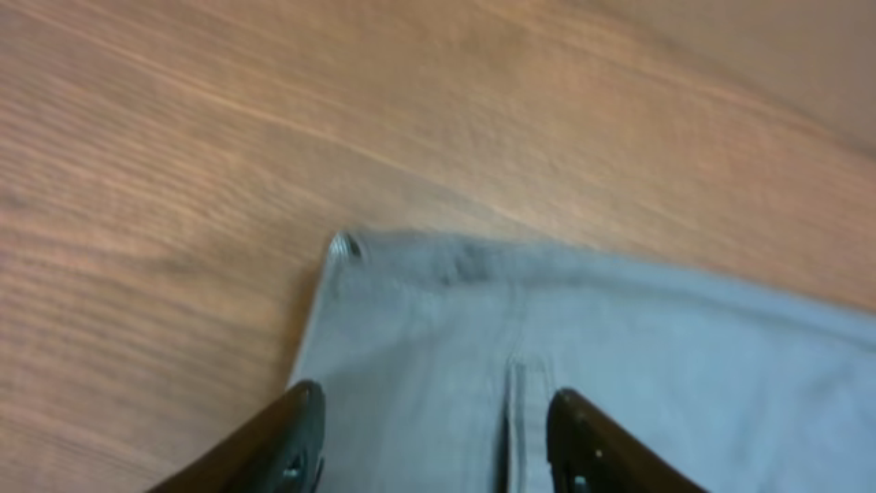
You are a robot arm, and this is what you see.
Q1. Is the grey cloth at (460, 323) on the gripper's right or left side?
A1. Right.

Q2. find the forward offset of the grey cloth from the fingertips along the approach axis
[cm] No need to be exact.
A2. 12 centimeters.

